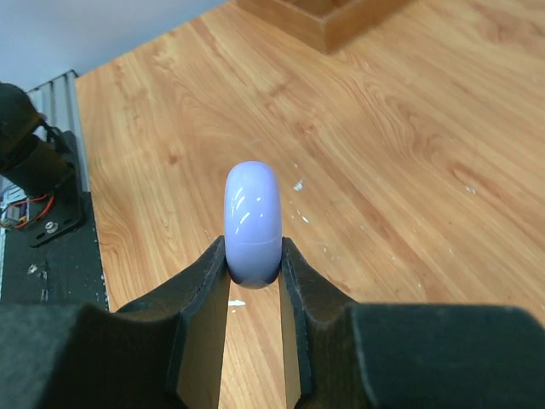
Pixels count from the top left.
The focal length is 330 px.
Estimate how far from the lens the smooth pale lilac rounded case at (251, 224) is. Tell me briefly.
Looks like 11.0 cm.

Does the point at (243, 250) fall at a range of less than 19 cm from the camera? (Y/N)
Y

Compute the depth of the point at (246, 126) in camera coordinates. Answer in a sentence.
The depth is 42.2 cm.

What's the depth of the point at (409, 117) in this frame? Answer in a sentence.
Its depth is about 36.3 cm.

distance from camera to the point at (312, 290)? Tell me briefly.
Maybe 8.9 cm.

What distance separates the point at (197, 397) from the camera? Tell me briefly.
Around 7.8 cm.

What distance separates the point at (243, 102) from the camera? Tell me briefly.
Roughly 45.1 cm from the viewpoint.

